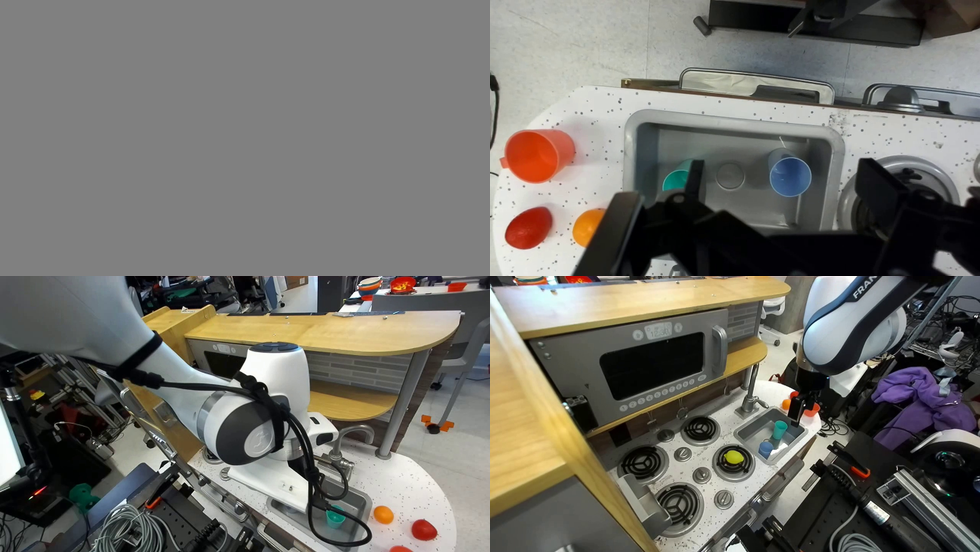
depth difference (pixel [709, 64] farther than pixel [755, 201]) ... 44.2 cm.
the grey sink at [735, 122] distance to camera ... 32.2 cm.
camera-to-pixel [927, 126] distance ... 30.6 cm.
